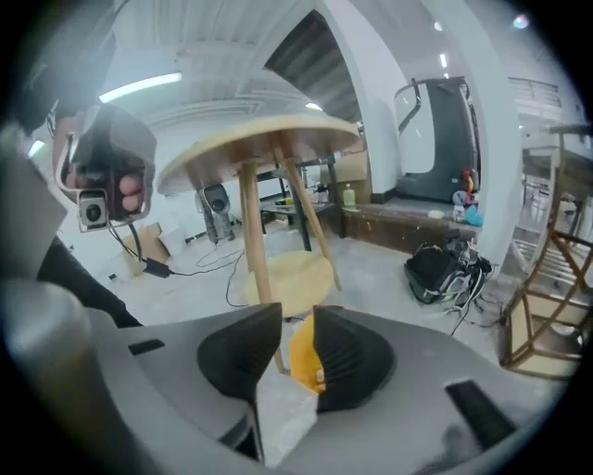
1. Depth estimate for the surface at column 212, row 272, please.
approximately 130 cm
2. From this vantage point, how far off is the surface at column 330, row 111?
approximately 230 cm
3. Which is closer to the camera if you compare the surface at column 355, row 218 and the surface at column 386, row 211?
the surface at column 386, row 211
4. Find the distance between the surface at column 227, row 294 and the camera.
approximately 96 cm
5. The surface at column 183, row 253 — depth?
approximately 200 cm
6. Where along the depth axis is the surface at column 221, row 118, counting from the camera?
approximately 238 cm
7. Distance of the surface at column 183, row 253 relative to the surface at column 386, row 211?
approximately 283 cm
